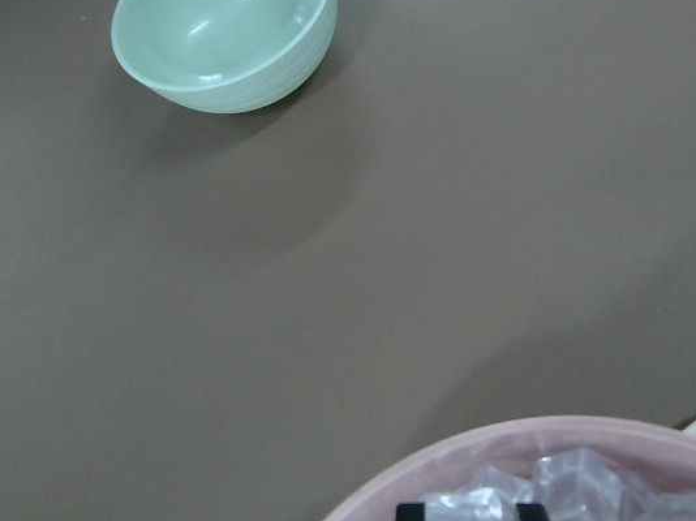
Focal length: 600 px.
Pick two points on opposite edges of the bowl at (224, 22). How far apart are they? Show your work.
Physical size ≈ 13.4 cm
Opposite edges: (111, 29), (335, 1)
Size in the image = sqrt((335 - 111)^2 + (29 - 1)^2) = 226 px
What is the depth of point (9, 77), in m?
0.435
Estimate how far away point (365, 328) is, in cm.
29.7
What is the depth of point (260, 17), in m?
0.399
